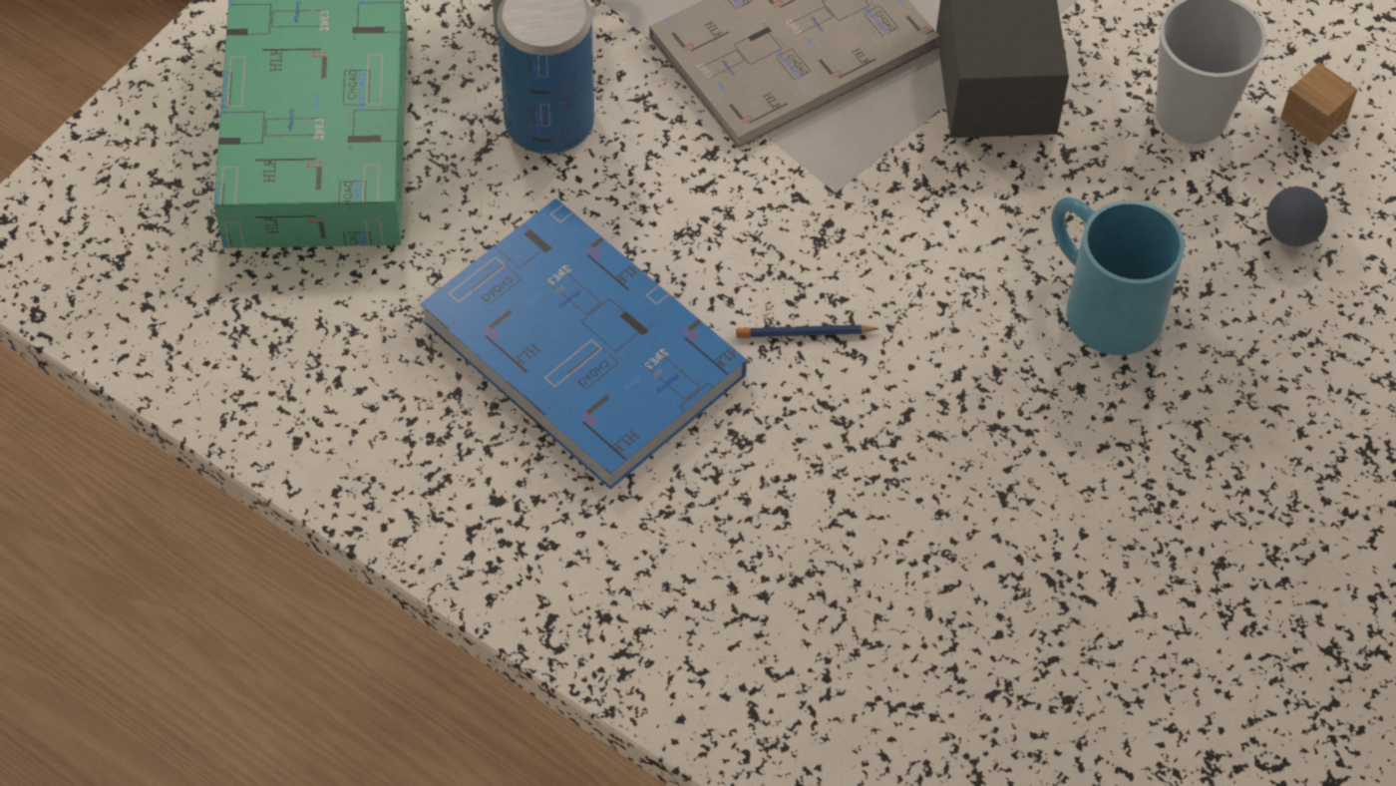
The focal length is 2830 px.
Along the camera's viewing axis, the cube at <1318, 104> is 2.04 m out.
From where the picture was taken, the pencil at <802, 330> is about 1.96 m away.
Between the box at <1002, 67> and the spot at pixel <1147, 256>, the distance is 0.17 m.
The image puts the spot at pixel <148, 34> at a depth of 3.24 m.
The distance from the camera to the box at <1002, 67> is 2.01 m.
